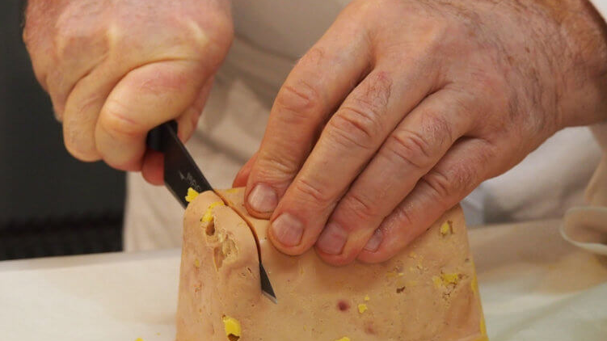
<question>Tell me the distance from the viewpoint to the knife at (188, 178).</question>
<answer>approx. 0.586 meters</answer>
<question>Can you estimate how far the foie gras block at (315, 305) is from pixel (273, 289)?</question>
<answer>approx. 0.021 meters</answer>
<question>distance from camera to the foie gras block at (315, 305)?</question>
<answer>approx. 0.545 meters</answer>
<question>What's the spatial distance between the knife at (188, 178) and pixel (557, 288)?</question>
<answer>approx. 0.189 meters</answer>
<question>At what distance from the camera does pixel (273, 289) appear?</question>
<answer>approx. 0.537 meters</answer>
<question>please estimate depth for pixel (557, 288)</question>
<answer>approx. 0.628 meters</answer>
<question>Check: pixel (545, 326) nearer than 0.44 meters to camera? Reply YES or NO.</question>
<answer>NO</answer>
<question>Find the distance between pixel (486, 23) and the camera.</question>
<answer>approx. 0.570 meters</answer>
